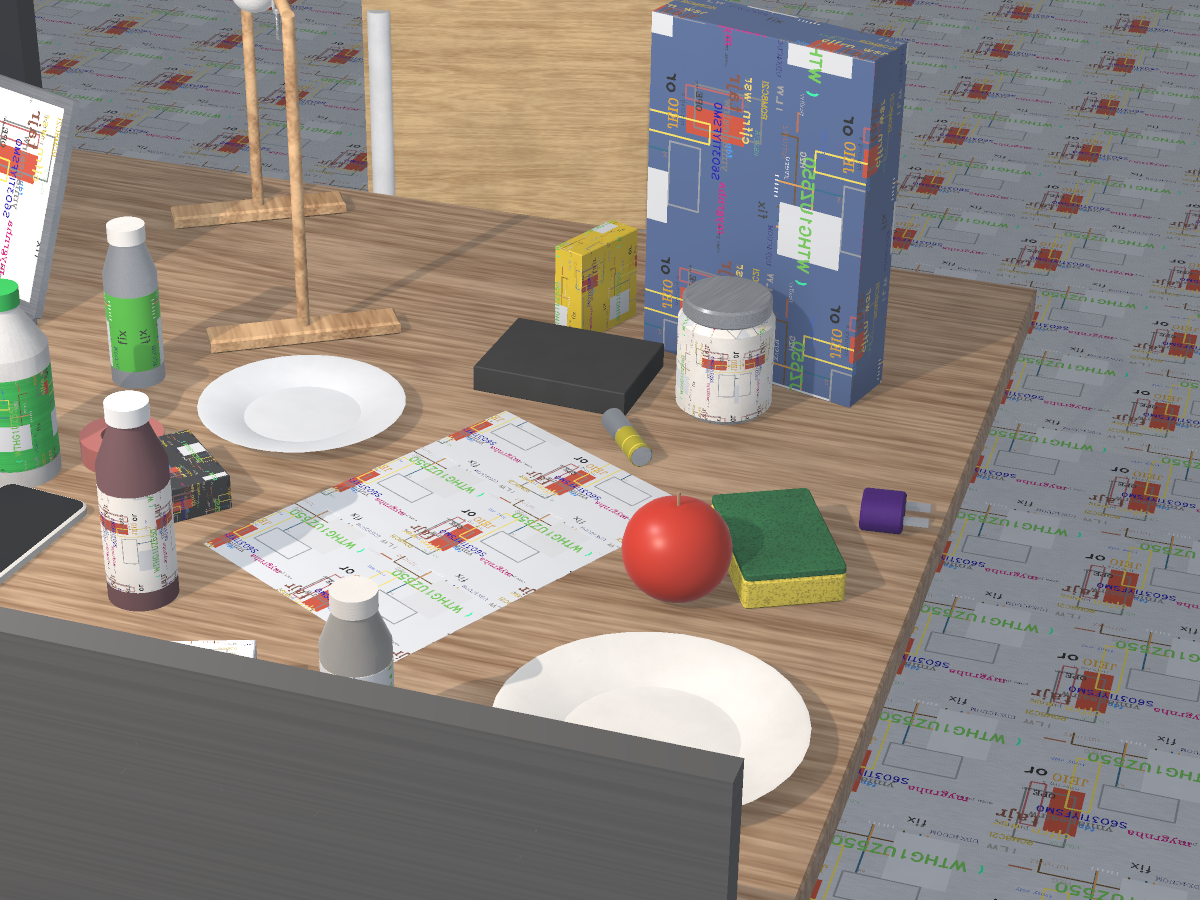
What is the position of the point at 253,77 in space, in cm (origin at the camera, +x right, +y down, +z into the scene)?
(-31.4, -33.8, 217.6)

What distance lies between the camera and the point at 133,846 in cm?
123.8

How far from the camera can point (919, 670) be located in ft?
10.314

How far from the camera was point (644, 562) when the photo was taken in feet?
5.384

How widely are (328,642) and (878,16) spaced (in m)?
4.175

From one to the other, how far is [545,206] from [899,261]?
1.367 meters

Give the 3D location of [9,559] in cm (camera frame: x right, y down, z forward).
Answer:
(-41.7, 7.7, 169.7)

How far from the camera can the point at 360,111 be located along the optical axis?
4.858 metres

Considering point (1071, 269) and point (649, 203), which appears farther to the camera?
point (1071, 269)

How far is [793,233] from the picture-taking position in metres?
1.892

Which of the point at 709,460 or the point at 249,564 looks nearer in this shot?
the point at 249,564

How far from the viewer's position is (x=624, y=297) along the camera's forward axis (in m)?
2.051

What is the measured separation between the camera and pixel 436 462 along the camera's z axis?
6.049 ft

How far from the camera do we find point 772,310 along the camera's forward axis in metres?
1.934

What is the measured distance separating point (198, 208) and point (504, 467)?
548 millimetres

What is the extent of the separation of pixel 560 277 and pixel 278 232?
1.112 feet

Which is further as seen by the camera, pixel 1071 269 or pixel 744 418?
pixel 1071 269
